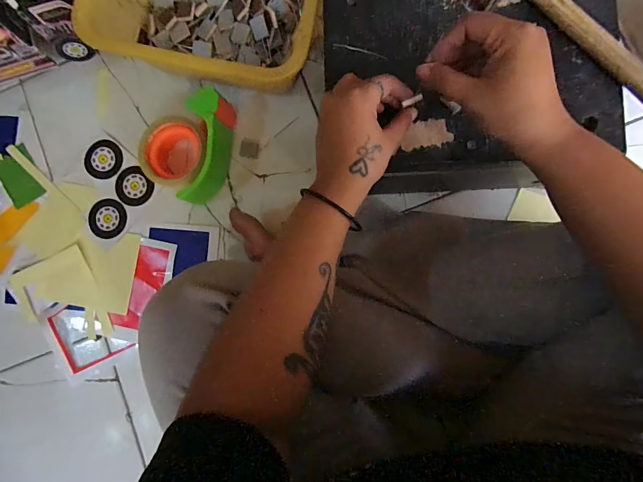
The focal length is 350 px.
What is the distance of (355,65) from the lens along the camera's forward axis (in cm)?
35.8

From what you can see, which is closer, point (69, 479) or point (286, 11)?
point (286, 11)

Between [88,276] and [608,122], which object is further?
[88,276]

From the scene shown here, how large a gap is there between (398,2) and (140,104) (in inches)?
15.31

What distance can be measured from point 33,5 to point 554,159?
586 mm

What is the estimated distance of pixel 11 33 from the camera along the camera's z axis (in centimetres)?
43.1

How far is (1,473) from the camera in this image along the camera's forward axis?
21.72 inches

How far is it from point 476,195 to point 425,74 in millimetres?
237

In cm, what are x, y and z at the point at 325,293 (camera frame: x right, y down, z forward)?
(0.3, 4.1, 27.8)

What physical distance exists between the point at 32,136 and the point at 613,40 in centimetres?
73.2

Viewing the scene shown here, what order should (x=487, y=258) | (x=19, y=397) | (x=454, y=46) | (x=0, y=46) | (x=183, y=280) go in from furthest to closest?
(x=19, y=397) → (x=0, y=46) → (x=487, y=258) → (x=183, y=280) → (x=454, y=46)

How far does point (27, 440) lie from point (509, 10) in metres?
0.867

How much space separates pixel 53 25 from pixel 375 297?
20.92 inches

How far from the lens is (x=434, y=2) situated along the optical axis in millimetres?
353

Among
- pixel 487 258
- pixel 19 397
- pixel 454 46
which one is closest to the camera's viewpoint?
pixel 454 46

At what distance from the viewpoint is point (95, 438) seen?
23.31 inches

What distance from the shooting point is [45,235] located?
1.707 feet

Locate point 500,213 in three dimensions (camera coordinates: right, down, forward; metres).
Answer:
(0.235, -0.036, 0.466)

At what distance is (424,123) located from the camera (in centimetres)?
34.6

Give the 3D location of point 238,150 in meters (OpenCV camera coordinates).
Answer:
(-0.118, -0.129, 0.503)

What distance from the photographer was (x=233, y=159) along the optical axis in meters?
0.504

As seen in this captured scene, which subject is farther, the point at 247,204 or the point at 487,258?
the point at 247,204

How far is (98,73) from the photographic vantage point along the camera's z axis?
0.534m
